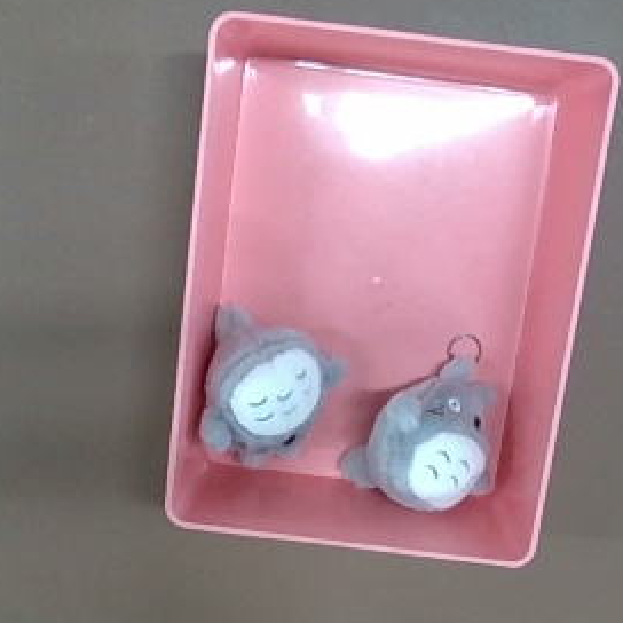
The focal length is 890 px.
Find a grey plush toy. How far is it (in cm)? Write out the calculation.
Location: (271, 379)
Edges: (210, 372), (316, 416)
Span in the image = √((316 − 210)² + (416 − 372)²) = 115 px
True span ≈ 7.8 cm
Distance = focal length × true span ÷ span in the image = 890 × 7.8 ÷ 115 = 60.4 cm
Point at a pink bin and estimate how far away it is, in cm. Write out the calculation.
Location: (397, 184)
Edges: (353, 546), (417, 37)
Span in the image = √((417 − 353)² + (546 − 37)²) = 513 px
True span ≈ 32.7 cm
Distance = focal length × true span ÷ span in the image = 890 × 32.7 ÷ 513 = 56.7 cm
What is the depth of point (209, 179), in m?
0.557
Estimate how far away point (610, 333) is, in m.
0.643
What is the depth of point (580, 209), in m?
0.552
